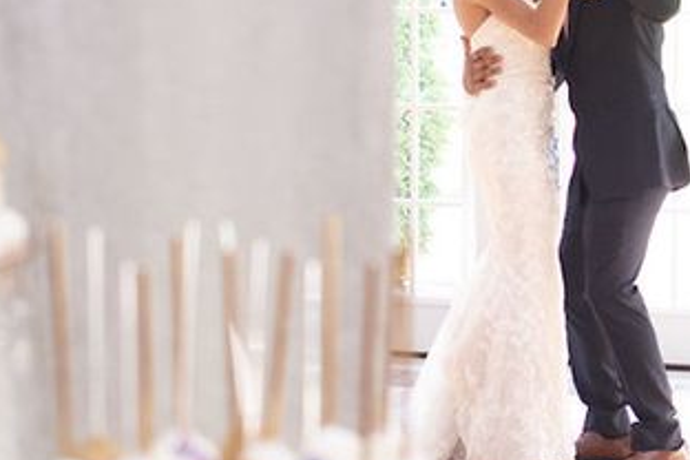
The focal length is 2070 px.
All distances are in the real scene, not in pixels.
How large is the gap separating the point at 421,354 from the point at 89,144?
531 cm

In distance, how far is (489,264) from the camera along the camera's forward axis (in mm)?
5965

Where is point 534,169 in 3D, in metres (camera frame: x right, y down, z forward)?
(0.54, -0.17, 5.93)

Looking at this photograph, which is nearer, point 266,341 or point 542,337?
point 266,341

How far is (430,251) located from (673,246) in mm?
924

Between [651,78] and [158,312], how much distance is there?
350cm

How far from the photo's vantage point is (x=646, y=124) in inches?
231

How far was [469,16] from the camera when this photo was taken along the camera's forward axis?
6000 mm

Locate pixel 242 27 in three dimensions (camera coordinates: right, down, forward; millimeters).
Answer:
(-129, -253, 2578)

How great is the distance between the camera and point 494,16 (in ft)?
19.5

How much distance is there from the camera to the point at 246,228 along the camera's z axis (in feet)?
8.67

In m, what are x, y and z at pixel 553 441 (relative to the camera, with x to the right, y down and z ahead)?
(0.59, 0.59, 5.86)

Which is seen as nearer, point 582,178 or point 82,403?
point 82,403

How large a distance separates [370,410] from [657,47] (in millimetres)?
4029

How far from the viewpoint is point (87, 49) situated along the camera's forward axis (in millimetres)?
2586

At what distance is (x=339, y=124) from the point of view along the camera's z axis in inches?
103

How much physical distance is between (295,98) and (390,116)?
14 cm

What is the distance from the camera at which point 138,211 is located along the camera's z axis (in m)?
2.62

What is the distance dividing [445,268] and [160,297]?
207 inches

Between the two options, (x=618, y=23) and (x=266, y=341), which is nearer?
(x=266, y=341)

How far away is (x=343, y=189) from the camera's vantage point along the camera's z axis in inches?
104
